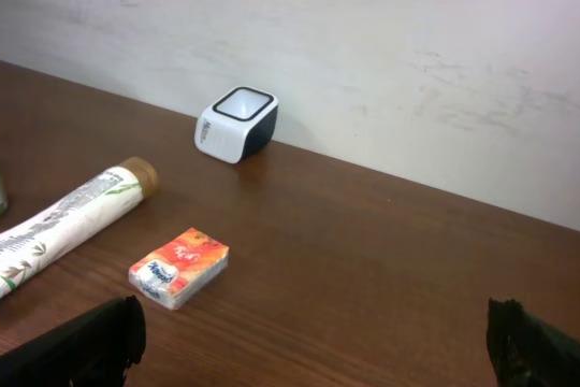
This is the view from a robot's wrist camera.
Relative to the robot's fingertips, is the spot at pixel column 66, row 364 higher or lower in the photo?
lower

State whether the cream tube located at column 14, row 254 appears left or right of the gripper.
left

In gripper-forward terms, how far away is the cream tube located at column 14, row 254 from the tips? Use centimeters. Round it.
approx. 15 cm

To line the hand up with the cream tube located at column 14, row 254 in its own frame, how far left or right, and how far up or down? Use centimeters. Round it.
left: 23 cm; down: 9 cm

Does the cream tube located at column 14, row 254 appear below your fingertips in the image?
no

